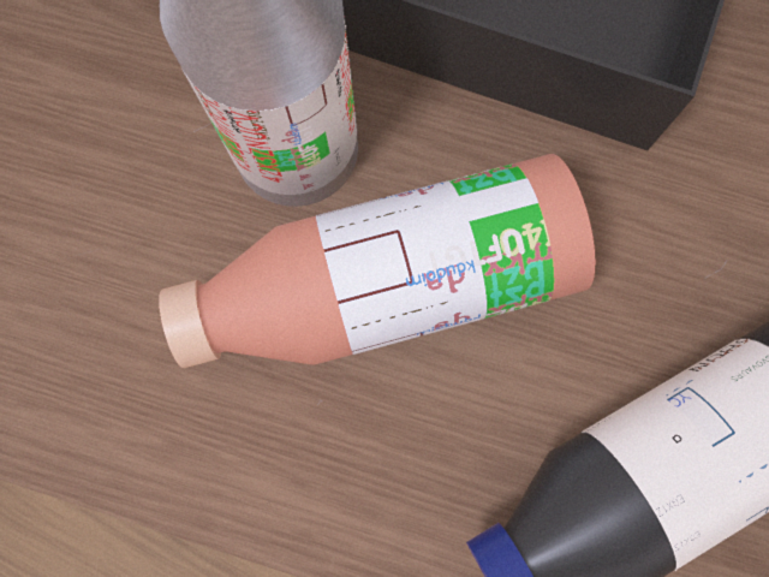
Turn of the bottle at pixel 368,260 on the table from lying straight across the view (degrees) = 15
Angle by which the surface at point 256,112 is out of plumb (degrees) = 1
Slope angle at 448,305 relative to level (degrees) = 54
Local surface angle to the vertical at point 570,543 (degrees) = 63
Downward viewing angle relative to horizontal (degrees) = 78
